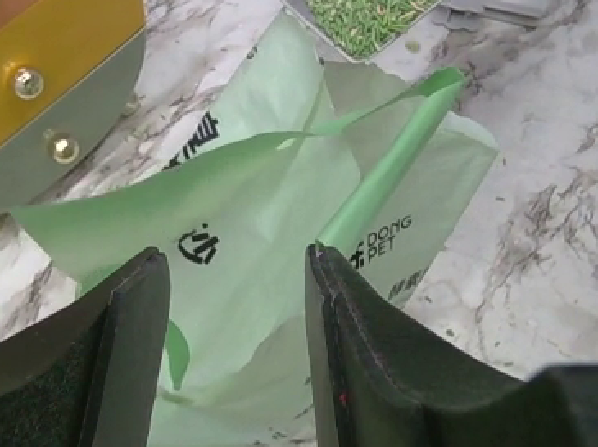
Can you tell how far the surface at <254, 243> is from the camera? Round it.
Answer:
29 centimeters
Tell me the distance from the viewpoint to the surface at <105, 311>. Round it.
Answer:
10 centimeters
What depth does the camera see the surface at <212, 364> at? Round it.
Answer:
28 centimeters
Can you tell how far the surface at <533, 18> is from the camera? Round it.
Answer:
60 centimeters
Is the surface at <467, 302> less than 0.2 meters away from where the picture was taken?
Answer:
nope
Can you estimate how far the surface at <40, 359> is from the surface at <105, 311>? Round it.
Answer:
2 centimeters
